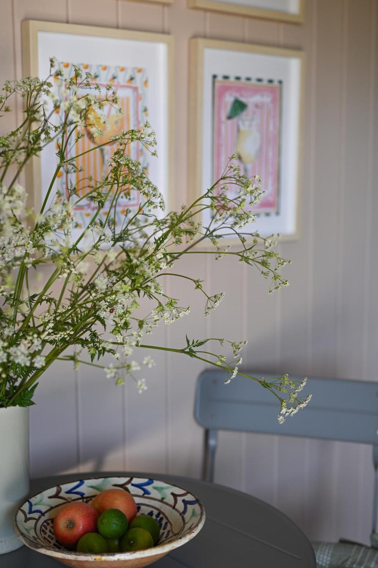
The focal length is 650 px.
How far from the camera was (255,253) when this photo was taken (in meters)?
1.15

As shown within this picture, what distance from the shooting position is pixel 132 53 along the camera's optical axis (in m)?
1.66

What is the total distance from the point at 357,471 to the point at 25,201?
62.0 inches

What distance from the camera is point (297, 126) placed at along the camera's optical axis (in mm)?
2028

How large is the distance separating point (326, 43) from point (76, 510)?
162 cm

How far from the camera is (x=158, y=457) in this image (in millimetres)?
1892

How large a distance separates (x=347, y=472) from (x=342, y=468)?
0.11 ft

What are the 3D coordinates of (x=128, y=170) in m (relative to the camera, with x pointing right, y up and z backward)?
(-0.11, 0.20, -1.18)

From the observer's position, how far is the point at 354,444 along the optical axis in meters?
2.34

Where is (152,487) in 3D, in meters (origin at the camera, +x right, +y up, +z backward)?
(-0.08, -0.43, -1.37)

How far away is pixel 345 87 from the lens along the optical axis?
2.17m

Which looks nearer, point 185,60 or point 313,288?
point 185,60

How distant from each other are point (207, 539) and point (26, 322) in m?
0.59

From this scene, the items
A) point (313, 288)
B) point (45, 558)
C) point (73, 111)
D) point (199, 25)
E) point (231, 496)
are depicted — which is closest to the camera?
point (73, 111)

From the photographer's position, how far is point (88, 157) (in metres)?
1.61

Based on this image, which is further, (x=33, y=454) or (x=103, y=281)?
(x=33, y=454)

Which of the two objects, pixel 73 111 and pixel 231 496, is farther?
pixel 231 496

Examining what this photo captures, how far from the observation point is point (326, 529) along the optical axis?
2327 millimetres

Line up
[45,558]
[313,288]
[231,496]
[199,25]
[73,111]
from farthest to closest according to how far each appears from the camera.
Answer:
[313,288]
[199,25]
[231,496]
[45,558]
[73,111]

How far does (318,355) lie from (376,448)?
395 mm

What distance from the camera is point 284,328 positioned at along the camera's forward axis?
212 centimetres

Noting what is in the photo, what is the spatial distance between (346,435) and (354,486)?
541 mm

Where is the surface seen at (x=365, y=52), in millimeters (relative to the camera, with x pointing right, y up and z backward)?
(596, 780, -2205)
